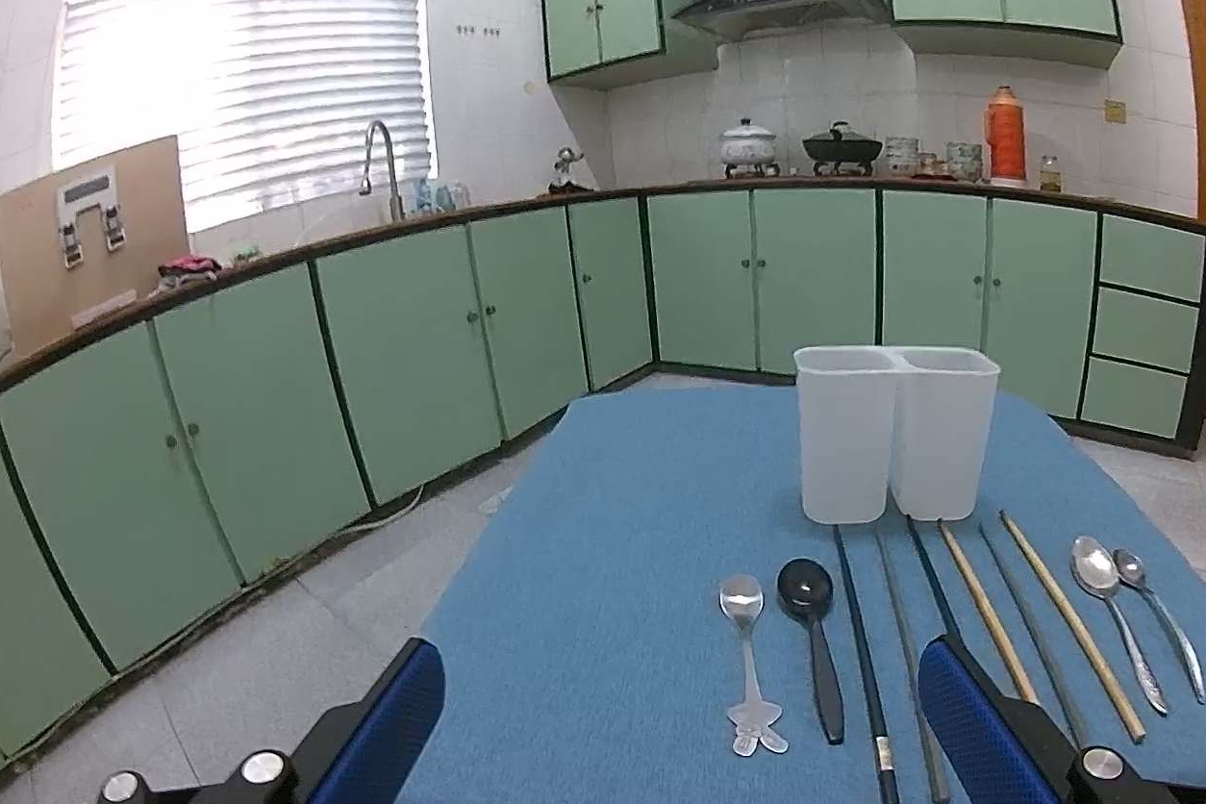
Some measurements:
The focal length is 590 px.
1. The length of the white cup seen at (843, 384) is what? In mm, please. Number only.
138
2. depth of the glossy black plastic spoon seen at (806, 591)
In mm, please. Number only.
351
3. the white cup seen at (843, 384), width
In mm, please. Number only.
67
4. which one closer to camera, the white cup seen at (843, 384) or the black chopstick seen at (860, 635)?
black chopstick
